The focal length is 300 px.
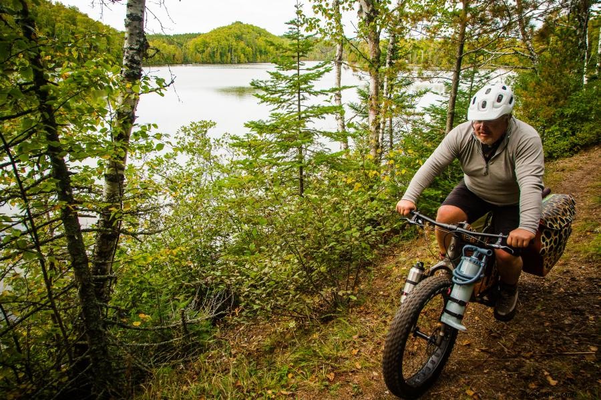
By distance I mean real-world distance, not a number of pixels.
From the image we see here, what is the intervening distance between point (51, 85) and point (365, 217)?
3863 millimetres

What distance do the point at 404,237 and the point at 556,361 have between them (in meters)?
4.13

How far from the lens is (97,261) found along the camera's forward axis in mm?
4195

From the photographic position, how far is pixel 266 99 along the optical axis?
7.15m

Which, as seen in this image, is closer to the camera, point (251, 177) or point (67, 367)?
point (67, 367)

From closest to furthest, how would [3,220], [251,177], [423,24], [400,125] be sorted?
1. [3,220]
2. [251,177]
3. [423,24]
4. [400,125]

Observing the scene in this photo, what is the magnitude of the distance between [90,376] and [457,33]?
338 inches

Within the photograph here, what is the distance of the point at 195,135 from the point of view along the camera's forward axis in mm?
15203

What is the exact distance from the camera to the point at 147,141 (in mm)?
3711

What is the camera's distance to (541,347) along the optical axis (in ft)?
9.43

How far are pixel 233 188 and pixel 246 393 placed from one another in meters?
4.32

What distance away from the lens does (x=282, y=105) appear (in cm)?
733

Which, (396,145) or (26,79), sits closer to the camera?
(26,79)

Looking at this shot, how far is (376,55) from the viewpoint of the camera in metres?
8.10

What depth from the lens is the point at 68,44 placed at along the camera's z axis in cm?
260

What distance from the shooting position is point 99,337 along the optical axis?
11.5ft

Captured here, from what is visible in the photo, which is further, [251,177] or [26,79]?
[251,177]

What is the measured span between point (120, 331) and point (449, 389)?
16.5 feet

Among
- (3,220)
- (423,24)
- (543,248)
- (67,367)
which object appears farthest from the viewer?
(423,24)

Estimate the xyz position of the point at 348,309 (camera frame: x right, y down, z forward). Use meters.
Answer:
(0.68, 1.55, 4.26)

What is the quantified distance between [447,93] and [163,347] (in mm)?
13289

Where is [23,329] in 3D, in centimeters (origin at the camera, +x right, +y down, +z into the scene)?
(-352, 165, 382)

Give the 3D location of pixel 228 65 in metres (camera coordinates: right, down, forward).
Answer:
(-18.69, -34.71, 77.56)
